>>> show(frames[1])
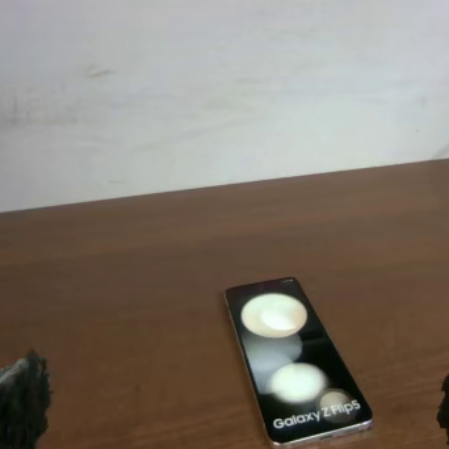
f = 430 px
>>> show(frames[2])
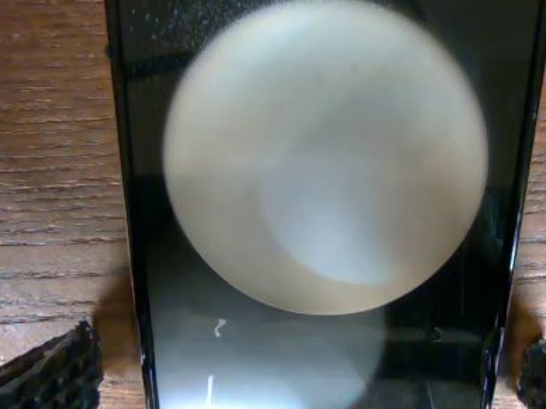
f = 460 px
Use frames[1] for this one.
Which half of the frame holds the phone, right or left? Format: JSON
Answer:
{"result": "right"}
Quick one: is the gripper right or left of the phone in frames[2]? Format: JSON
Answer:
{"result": "left"}
